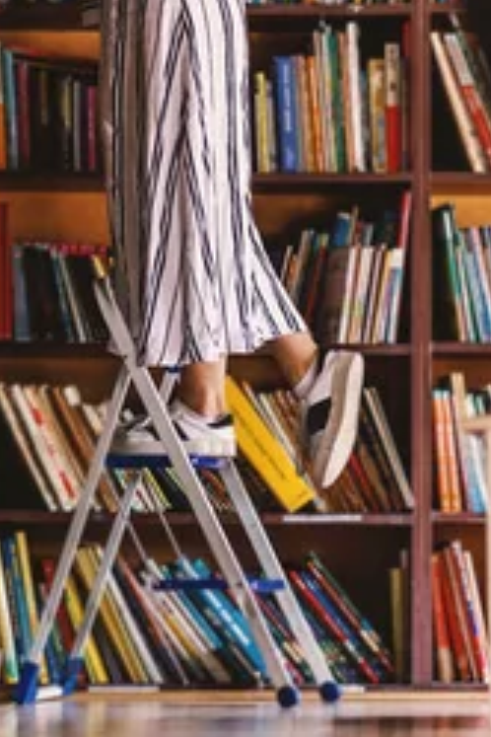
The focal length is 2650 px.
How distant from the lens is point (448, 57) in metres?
6.12

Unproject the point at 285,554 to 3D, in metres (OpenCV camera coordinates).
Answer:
(0.09, 0.43, 6.19)

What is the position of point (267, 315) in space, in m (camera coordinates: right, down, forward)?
(0.04, -0.10, 5.17)

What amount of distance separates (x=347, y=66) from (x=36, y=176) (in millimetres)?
758

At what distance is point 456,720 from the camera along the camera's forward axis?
456 centimetres

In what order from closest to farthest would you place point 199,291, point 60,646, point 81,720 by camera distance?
point 81,720 < point 199,291 < point 60,646

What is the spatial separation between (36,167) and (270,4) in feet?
2.15

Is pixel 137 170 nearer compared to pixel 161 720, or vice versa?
pixel 161 720

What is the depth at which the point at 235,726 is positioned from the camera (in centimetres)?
405

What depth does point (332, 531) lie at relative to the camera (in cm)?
619

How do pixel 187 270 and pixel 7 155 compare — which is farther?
pixel 7 155

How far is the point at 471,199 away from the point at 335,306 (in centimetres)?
55

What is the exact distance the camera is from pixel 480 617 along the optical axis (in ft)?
19.7

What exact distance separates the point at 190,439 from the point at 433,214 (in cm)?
131

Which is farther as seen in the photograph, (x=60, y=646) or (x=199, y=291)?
(x=60, y=646)

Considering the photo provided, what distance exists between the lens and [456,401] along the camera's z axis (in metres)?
6.03

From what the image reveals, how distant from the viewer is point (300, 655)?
5.97 meters

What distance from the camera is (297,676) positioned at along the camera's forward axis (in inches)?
235

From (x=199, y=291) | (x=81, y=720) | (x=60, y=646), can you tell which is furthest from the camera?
(x=60, y=646)

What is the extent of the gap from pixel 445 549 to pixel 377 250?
0.69m

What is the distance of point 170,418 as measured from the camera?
16.3 feet

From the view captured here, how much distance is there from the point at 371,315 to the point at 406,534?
51 centimetres

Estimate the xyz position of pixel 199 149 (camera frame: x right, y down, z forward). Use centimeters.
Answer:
(-9, -42, 514)
